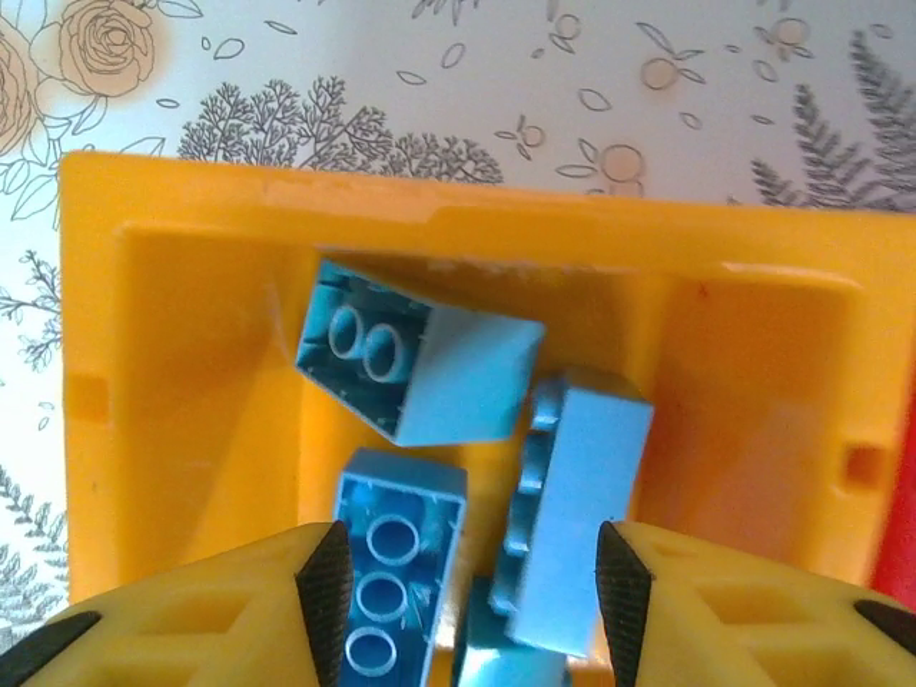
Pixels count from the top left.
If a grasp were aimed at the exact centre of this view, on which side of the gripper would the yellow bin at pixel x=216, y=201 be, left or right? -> left
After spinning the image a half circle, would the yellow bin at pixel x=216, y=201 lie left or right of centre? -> right
